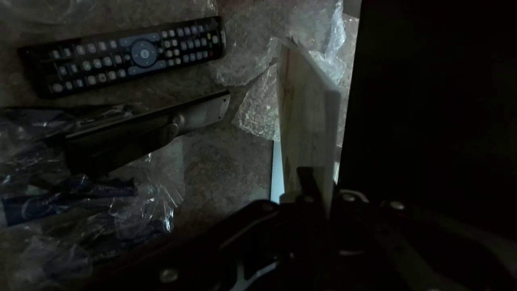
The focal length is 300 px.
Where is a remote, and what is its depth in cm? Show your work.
Location: (72, 66)
Opposite edges: (25, 74), (224, 42)
Size in pixels = sqrt((224 - 25)^2 + (74 - 42)^2) = 202 px
True size: about 20.0 cm
Depth = focal length * true size / size in pixels = 300 * 20.0 / 202 = 29.7 cm
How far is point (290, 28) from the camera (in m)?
0.435
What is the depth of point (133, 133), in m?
0.299
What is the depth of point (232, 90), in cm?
41.3
